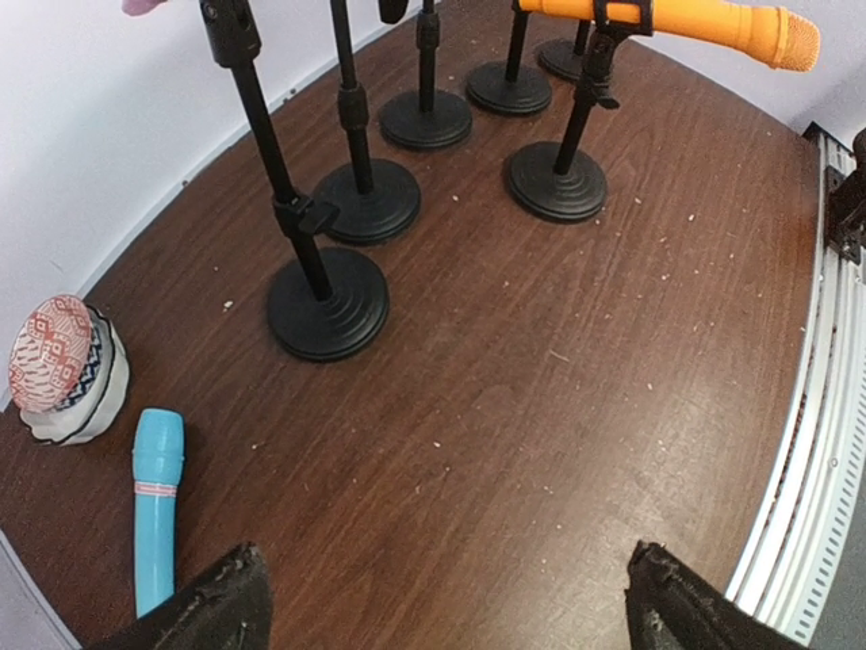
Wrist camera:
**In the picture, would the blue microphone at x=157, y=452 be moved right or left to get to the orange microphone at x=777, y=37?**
Right

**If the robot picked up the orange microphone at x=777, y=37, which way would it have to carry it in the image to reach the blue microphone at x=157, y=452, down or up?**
Down

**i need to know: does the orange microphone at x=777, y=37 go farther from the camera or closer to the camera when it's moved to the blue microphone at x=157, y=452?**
Farther

